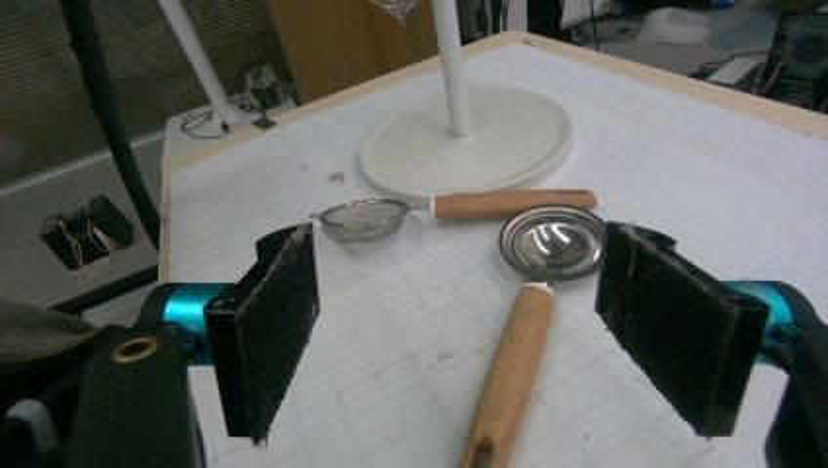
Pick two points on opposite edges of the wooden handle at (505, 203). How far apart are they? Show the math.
Physical size: about 11.7 cm
Endpoints: (434, 207), (596, 200)
Size in pixels = sqrt((596 - 434)^2 + (207 - 200)^2) = 162 px
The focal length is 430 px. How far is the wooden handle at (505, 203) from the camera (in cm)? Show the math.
Depth = focal length * physical size / size in pixels = 430 * 11.7 / 162 = 31.1 cm
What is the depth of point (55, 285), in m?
1.54
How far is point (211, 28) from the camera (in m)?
2.29
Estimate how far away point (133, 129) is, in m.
2.56
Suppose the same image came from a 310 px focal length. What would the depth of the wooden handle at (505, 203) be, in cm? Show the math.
Depth = focal length * physical size / size in pixels = 310 * 11.7 / 162 = 22.4 cm
